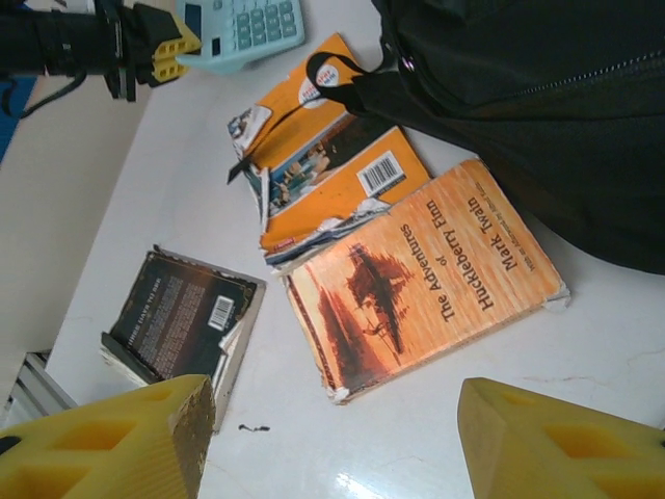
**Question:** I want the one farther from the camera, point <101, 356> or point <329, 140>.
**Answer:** Point <101, 356>.

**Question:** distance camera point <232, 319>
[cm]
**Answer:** 38.6cm.

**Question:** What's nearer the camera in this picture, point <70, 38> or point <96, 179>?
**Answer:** Point <70, 38>.

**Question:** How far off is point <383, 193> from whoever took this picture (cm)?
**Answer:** 33.0cm.

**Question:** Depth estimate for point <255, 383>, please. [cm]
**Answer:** 36.3cm.

